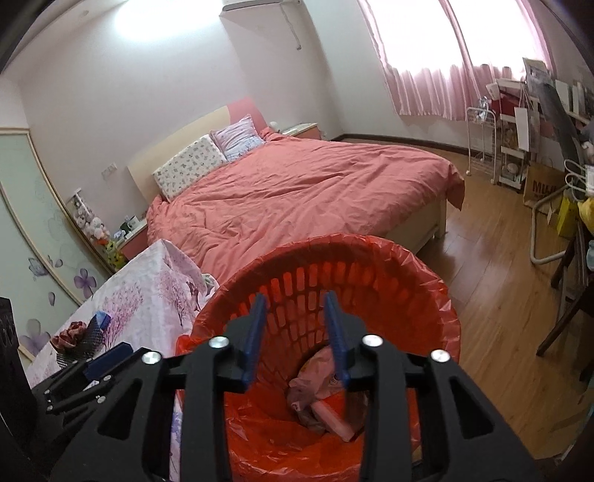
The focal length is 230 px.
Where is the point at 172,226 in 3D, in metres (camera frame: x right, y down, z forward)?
(-0.778, -0.095, 1.280)

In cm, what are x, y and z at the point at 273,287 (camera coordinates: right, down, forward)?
(-3.3, 6.3, 31.3)

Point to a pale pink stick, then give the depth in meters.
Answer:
(334, 419), 0.254 meters

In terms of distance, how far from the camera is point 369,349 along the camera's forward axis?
0.072 meters

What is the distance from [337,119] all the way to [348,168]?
221.7cm

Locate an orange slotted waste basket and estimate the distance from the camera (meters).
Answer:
[297,282], 0.319 meters

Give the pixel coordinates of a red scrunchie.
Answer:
(71, 332)

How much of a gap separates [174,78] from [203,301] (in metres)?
2.328

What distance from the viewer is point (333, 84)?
240.8 centimetres

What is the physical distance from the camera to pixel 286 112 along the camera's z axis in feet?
7.817

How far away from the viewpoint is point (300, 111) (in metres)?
2.460

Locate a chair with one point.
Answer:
(572, 293)

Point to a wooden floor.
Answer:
(494, 278)

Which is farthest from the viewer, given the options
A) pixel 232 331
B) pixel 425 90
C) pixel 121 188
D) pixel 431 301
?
pixel 121 188

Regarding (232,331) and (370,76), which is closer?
(232,331)

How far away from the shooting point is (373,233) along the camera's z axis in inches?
26.63

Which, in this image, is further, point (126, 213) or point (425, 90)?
point (126, 213)

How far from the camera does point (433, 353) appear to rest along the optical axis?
0.066 meters

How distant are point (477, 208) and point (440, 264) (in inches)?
22.63

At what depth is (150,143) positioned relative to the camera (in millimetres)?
1752

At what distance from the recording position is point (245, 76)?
6.465 feet

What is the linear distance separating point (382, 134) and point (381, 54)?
101.0 cm
